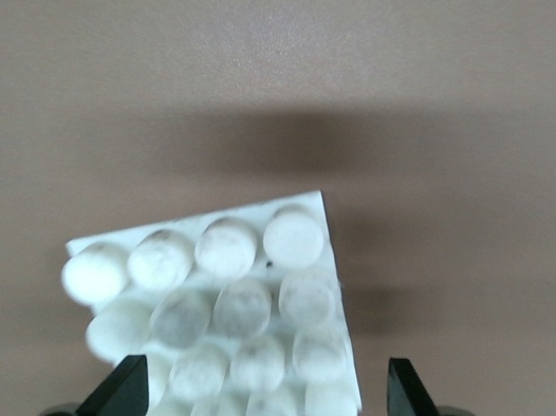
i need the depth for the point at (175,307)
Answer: roughly 7.8 inches
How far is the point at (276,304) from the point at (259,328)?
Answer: roughly 0.7 inches
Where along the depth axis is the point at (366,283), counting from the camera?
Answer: roughly 8.2 inches
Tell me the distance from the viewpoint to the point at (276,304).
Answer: roughly 8.3 inches
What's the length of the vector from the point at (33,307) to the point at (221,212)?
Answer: roughly 4.6 inches
